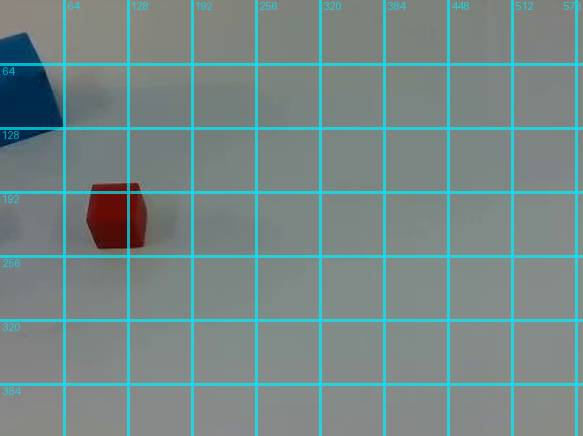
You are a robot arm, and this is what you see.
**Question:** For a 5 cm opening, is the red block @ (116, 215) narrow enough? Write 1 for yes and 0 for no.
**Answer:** 1

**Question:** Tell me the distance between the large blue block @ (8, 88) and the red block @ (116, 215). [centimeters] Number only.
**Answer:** 13.1

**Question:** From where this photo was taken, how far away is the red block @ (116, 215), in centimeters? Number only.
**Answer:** 50.7

